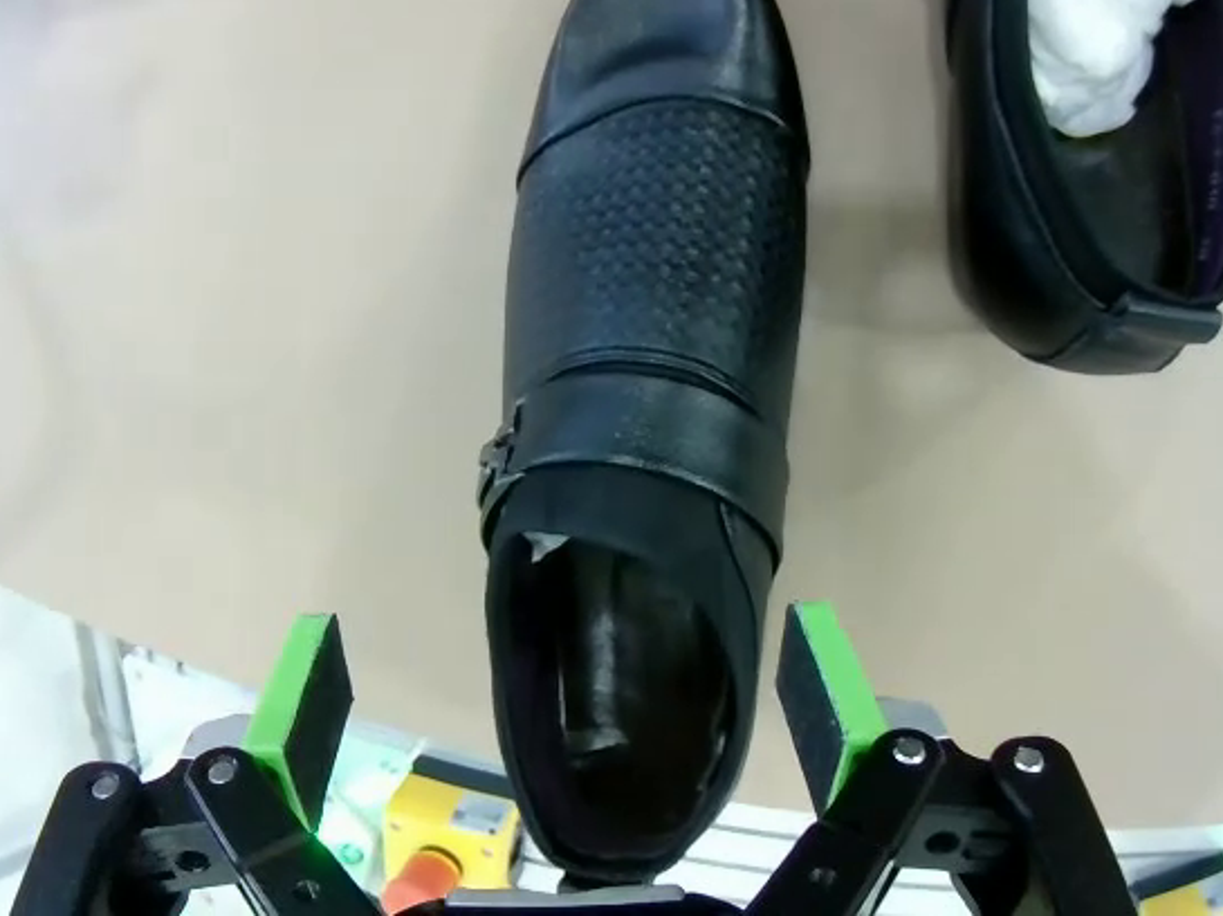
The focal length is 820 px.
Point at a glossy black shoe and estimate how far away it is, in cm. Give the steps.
Position in the image: (651, 288)
Edges: (504, 388), (788, 411)
Span in the image = sqrt((788 - 504)^2 + (411 - 388)^2) = 285 px
Actual span: about 7.2 cm
Depth = focal length * actual span / span in the image = 820 * 7.2 / 285 = 20.7 cm
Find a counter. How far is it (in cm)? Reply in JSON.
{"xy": [169, 288], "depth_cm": 31.0}
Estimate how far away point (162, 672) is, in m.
0.521
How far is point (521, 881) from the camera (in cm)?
46.4
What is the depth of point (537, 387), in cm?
19.7
